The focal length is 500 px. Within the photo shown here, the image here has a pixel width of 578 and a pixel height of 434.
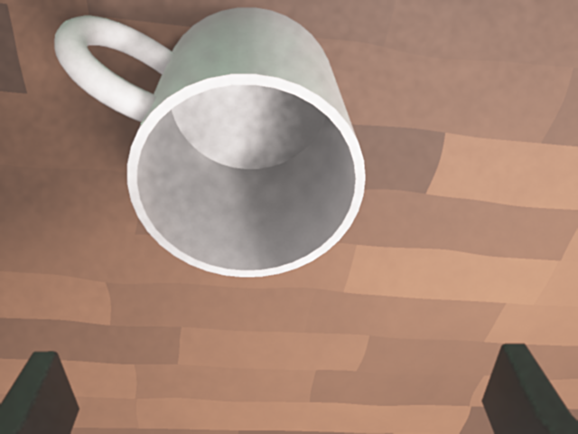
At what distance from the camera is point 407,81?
9.34 inches

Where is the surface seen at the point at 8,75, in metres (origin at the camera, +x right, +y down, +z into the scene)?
(-0.125, -0.063, 0.225)

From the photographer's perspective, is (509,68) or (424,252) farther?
(424,252)

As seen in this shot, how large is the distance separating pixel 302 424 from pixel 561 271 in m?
0.22

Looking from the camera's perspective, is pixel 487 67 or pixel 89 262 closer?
pixel 487 67

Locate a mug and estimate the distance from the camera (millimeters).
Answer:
[230,143], 246 millimeters

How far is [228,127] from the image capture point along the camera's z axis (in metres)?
0.24

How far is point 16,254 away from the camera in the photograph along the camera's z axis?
0.28 m

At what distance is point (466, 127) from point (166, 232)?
158 mm

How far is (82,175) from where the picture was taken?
257 mm

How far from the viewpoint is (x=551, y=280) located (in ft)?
1.04

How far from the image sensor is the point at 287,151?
25.0 centimetres

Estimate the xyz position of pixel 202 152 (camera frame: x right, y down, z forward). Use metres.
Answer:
(-0.042, -0.032, 0.248)

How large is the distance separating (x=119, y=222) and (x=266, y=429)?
0.22 m

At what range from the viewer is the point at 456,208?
28.2cm

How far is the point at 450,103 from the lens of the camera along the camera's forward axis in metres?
0.24

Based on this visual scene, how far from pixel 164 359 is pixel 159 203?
0.19 metres
